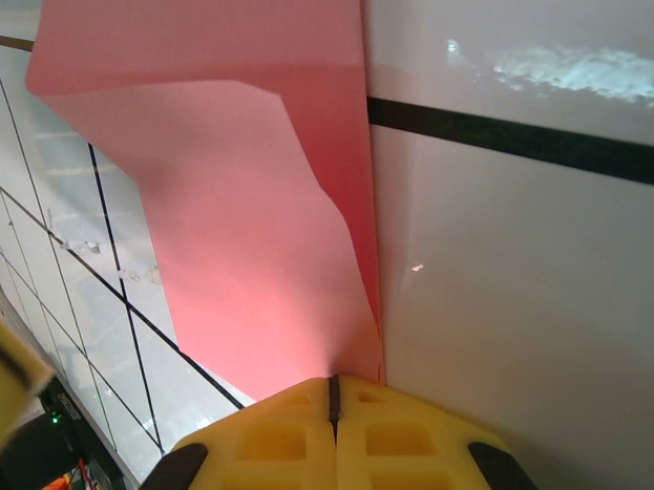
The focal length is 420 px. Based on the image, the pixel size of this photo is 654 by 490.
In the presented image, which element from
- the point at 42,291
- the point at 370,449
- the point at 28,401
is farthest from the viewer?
the point at 42,291

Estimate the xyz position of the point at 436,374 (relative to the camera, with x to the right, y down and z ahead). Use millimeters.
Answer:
(19, 23, 73)

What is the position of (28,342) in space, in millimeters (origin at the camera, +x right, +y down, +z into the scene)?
(-359, 118, 494)

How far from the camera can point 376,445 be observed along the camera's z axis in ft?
0.233

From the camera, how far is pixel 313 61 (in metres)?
0.066

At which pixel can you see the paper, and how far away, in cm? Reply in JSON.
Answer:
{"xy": [254, 221], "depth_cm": 9.2}

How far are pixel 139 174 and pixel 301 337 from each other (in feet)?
0.227

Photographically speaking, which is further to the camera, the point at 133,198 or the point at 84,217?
the point at 84,217

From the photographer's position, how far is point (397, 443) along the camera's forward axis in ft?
0.235

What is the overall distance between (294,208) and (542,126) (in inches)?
1.81

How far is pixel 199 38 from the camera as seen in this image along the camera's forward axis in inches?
3.23

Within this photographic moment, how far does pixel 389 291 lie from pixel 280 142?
34 mm

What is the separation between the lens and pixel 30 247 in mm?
293

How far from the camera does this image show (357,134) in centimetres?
6.6

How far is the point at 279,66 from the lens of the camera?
0.230 ft

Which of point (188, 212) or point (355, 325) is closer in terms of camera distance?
point (355, 325)

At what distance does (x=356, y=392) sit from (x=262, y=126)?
0.054m

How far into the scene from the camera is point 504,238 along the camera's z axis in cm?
5.7
